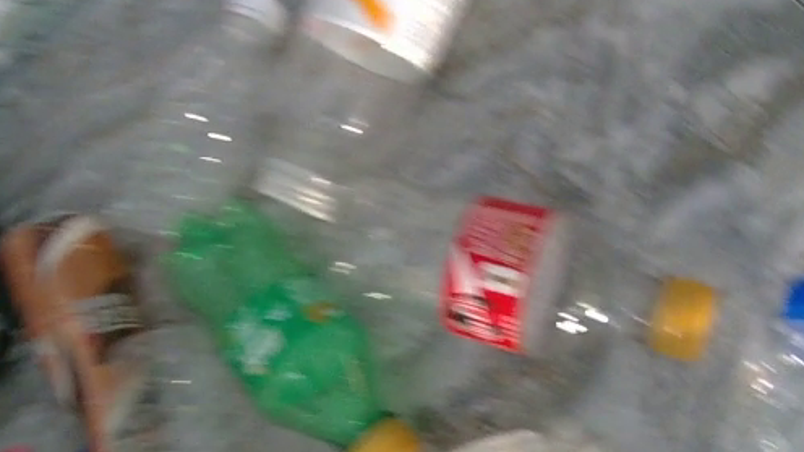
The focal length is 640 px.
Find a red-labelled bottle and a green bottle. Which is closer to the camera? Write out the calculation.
Red-labelled bottle: at (501, 277), depth ≈ 23.7 cm
Green bottle: at (281, 334), depth ≈ 27.3 cm
Compare the depths: 23.7 < 27.3
Answer: red-labelled bottle
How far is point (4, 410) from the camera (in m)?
0.42
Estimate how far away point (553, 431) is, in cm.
27.6
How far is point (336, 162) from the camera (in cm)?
35.1
